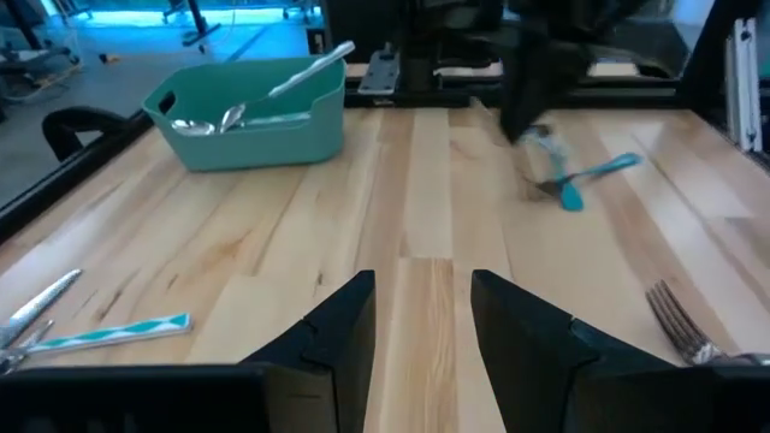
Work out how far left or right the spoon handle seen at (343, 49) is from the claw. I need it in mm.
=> Left by 65 millimeters.
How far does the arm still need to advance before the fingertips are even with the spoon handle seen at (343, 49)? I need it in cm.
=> Around 39.9 centimeters.
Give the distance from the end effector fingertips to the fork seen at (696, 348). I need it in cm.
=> Around 23.1 centimeters.
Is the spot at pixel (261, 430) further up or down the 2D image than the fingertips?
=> Down.
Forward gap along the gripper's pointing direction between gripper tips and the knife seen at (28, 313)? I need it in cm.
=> Around 14.3 centimeters.
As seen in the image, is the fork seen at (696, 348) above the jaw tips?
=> No.
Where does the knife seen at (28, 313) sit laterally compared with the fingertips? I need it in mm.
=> Left by 273 millimeters.
